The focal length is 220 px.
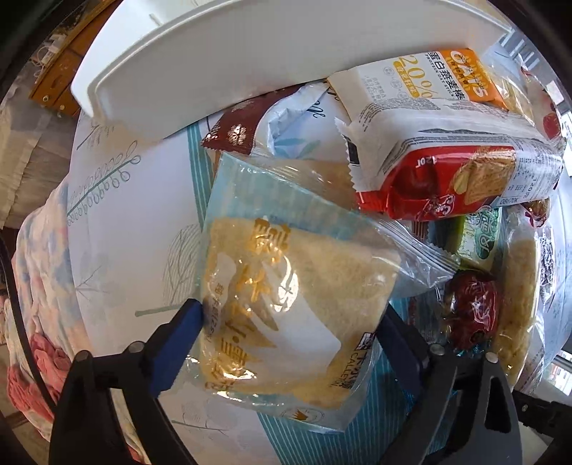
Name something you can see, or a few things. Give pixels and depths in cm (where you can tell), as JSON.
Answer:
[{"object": "brown-and-white wrapper", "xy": [257, 129], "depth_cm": 10.5}, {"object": "pale rice cake", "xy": [518, 293]}, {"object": "white-and-orange oat bar pack", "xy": [411, 82]}, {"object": "red-wrapped sweet", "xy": [472, 304]}, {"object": "clear cake packet", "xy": [286, 286]}, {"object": "red biscuit pack", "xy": [458, 182], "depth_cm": 5.8}]

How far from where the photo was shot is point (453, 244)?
0.097 meters

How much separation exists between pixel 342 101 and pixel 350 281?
0.108 m

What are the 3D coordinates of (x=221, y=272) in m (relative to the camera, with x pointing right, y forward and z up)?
(-0.025, 0.084, -0.012)

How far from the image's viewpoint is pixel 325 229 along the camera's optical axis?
0.287 ft

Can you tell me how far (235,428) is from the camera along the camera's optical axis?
0.122m

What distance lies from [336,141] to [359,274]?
3.12 inches

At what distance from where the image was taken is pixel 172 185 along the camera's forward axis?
0.423ft

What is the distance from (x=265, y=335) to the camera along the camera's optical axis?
8.0 cm

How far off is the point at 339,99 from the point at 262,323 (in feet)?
0.434

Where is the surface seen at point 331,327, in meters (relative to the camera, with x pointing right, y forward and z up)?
(0.018, 0.078, -0.032)

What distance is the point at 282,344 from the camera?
7.9cm

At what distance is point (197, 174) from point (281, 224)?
0.078 meters

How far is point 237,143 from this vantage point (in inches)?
4.23

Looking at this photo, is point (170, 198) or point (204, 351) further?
point (170, 198)

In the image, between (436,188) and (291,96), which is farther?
(291,96)

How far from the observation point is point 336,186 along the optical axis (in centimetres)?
9.5

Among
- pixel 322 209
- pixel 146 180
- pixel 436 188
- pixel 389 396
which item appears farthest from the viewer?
pixel 146 180
